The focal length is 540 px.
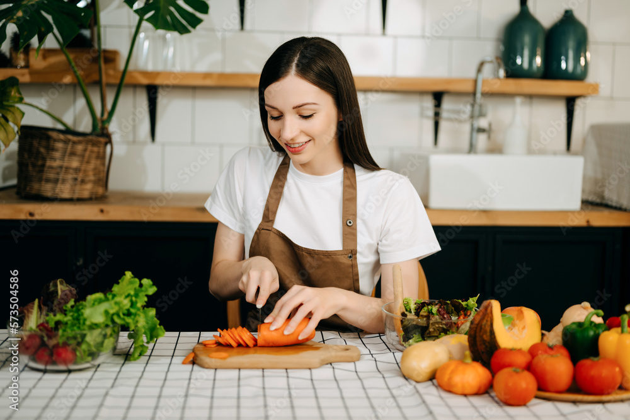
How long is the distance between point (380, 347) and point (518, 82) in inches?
68.6

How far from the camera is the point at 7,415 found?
0.73 meters

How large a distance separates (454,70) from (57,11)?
5.48 feet

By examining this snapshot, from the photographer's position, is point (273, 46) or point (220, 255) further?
point (273, 46)

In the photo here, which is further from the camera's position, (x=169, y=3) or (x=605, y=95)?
(x=605, y=95)

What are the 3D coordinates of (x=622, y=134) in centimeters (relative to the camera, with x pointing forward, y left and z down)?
(223, -127, -31)

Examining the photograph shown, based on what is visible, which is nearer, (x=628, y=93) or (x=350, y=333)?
(x=350, y=333)

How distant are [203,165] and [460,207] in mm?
1172

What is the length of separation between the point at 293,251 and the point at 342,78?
0.47 metres

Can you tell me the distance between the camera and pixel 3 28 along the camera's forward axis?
1.70 metres

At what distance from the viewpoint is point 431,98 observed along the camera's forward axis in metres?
2.54

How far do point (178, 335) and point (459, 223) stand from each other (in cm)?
129

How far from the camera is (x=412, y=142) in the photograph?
101 inches

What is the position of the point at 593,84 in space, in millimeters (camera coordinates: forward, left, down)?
(2395, -1230, -556)

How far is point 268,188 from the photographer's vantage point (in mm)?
1529

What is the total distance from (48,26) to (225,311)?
1.16 meters

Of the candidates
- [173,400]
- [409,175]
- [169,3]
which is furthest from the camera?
[409,175]

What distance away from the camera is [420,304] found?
40.0 inches

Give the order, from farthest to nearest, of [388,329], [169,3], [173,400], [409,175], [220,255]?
1. [409,175]
2. [169,3]
3. [220,255]
4. [388,329]
5. [173,400]

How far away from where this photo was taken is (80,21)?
6.13 ft

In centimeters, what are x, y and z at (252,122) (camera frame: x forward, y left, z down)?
(249, 29, -40)

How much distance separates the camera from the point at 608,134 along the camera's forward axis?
2316mm

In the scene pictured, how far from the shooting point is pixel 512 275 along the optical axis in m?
2.15
